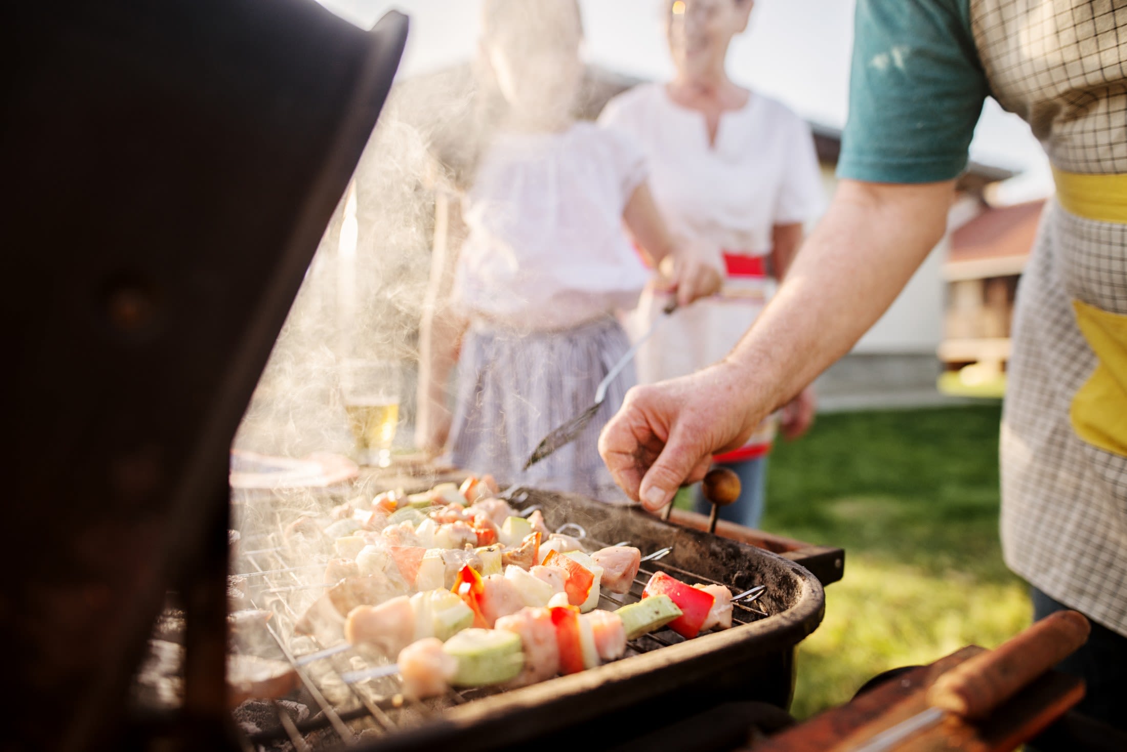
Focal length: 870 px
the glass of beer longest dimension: 5 in
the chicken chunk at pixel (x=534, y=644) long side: 2 in
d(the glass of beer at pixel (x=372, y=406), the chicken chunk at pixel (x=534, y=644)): 19 in
